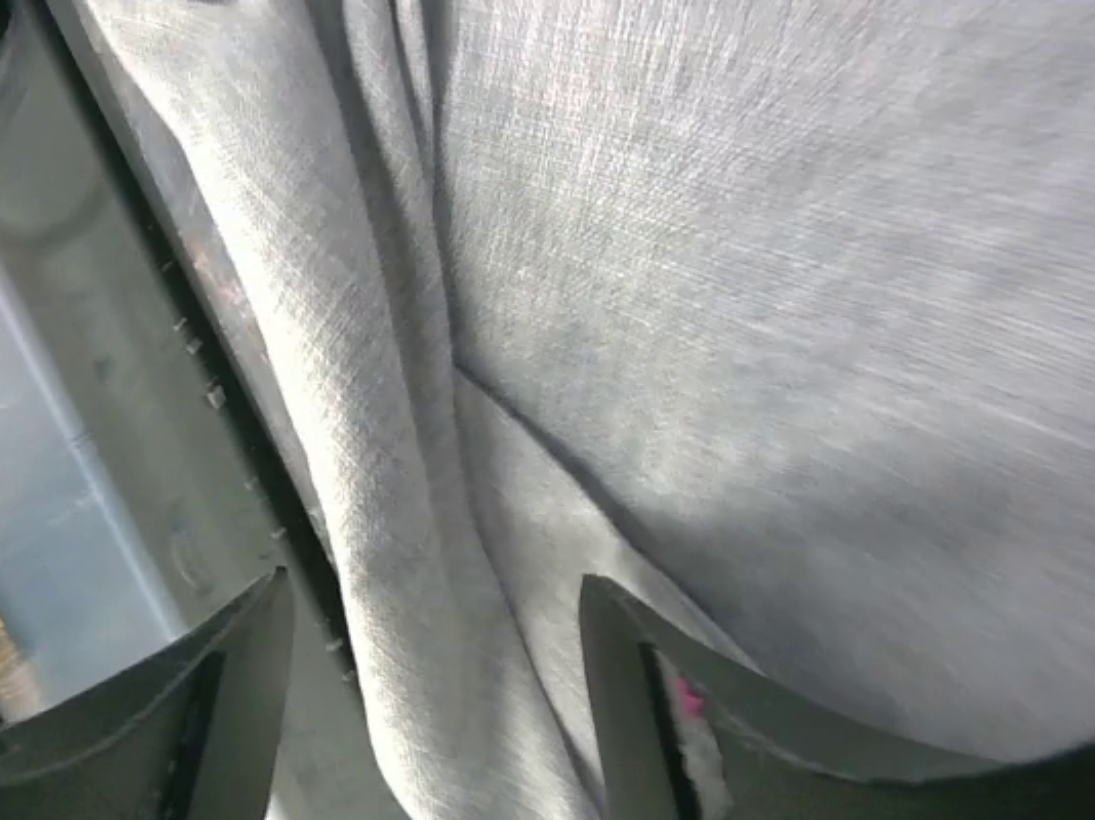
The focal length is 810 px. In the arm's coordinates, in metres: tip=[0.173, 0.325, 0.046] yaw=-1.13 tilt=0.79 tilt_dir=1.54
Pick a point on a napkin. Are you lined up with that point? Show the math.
Napkin: at (778, 298)
Where the gripper would land if lowered vertically: (555, 511)
Error right in the picture ≈ 0.037 m
Error up in the picture ≈ 0.055 m
Picture right, in the arm's axes = (cos(yaw), sin(yaw)) = (cos(-1.13), sin(-1.13)) = (0.427, -0.904)
Picture up, in the arm's axes = (-sin(yaw), cos(yaw)) = (0.904, 0.427)
Move = error right × picture right + error up × picture up = 0.037 × (0.427, -0.904) + 0.055 × (0.904, 0.427) = (0.066, -0.010) m
Target = tip + move = (0.173, 0.325) + (0.066, -0.010) = (0.239, 0.315) m
Length of the move = √(0.066² + (-0.010)²) = 0.067 m
Lined up (within 0.02 m)? 0.067 ≥ 0.02, so no
